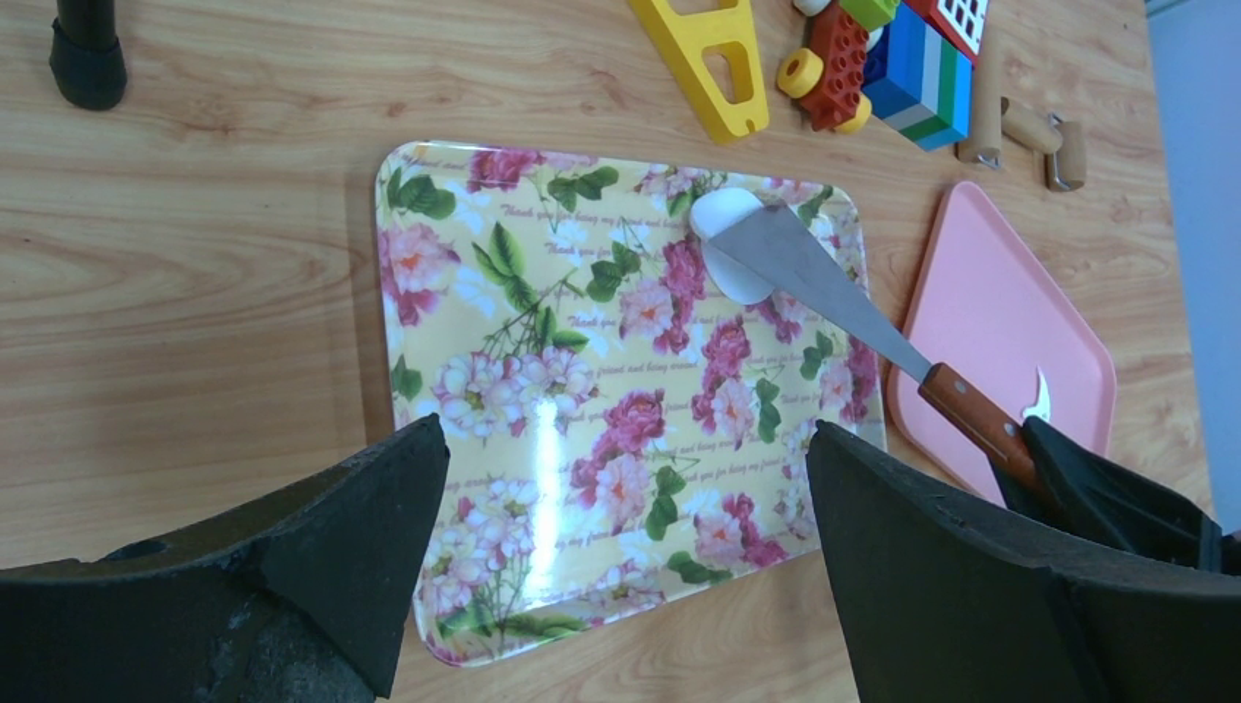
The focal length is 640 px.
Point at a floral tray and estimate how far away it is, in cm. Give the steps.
Pixel: (627, 394)
Opposite edges: (612, 160), (657, 603)
Apparent span = √((657 - 612)² + (603 - 160)²) = 445 px
Physical span ≈ 21.4 cm
Depth = focal length · physical span / apparent span = 640 · 21.4 / 445 = 30.8 cm
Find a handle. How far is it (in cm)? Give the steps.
Pixel: (968, 409)
Opposite edges: (928, 373), (1034, 468)
Apparent span = √((1034 - 928)² + (468 - 373)²) = 142 px
Physical span ≈ 6.6 cm
Depth = focal length · physical span / apparent span = 640 · 6.6 / 142 = 29.7 cm
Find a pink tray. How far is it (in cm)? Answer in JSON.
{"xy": [992, 322], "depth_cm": 51.3}
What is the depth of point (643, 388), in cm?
31.7
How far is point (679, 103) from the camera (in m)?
0.354
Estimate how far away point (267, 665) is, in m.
0.075
